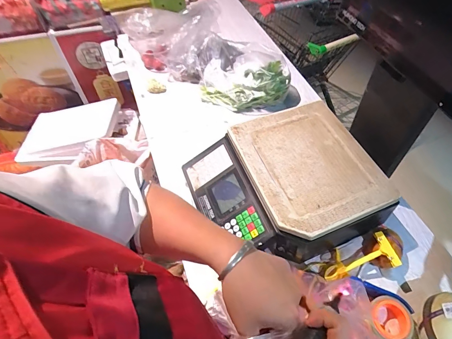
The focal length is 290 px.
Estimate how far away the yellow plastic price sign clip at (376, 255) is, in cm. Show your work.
Endpoints: (324, 271), (400, 255)
Real size ~ 18.0 cm
Size in pixels = sqrt((400 - 324)**2 + (271 - 255)**2) = 78 px
Distance from the camera = focal length * real size / size in pixels = 290 * 18.0 / 78 = 66.9 cm
